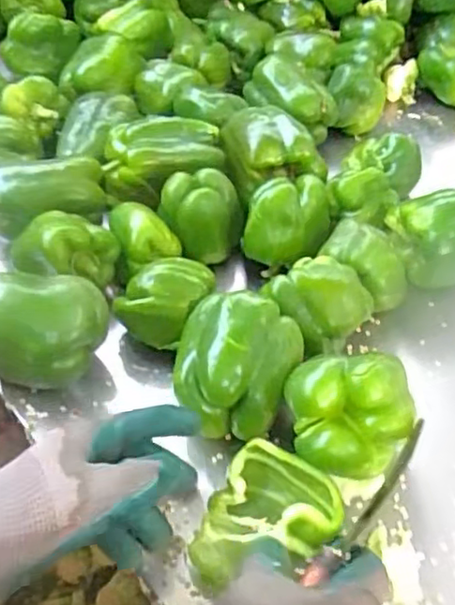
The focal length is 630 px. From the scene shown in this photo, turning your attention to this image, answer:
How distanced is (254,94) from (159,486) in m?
0.539

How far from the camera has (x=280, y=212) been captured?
59.5 centimetres

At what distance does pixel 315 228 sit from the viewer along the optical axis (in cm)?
60.7

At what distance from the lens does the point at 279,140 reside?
2.120ft

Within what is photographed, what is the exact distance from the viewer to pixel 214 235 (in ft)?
2.016

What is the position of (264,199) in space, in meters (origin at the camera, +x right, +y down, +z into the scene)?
(0.035, -0.100, 0.601)

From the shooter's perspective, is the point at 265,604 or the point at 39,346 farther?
the point at 39,346

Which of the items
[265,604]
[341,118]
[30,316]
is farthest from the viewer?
[341,118]

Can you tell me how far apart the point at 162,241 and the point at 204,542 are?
0.280 m

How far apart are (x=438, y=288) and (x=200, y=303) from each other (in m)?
0.262

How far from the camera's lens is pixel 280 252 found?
60.4 centimetres

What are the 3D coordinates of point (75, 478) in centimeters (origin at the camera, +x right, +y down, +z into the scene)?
(-8.6, 9.9, 36.3)

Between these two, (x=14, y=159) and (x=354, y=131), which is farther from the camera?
(x=354, y=131)

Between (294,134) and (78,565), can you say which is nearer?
(294,134)

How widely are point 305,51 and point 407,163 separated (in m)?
0.244

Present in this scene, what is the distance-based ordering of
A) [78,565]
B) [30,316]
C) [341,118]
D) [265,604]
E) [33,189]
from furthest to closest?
[341,118] → [78,565] → [33,189] → [30,316] → [265,604]

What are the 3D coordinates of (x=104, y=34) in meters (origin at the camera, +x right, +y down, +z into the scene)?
(-0.152, -0.334, 0.779)

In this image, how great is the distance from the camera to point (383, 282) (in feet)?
1.839

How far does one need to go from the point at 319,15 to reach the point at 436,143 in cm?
27.9

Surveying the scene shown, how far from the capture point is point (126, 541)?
0.439m

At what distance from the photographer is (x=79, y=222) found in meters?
0.566

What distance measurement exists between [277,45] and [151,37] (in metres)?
0.165

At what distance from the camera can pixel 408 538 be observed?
45.4 centimetres
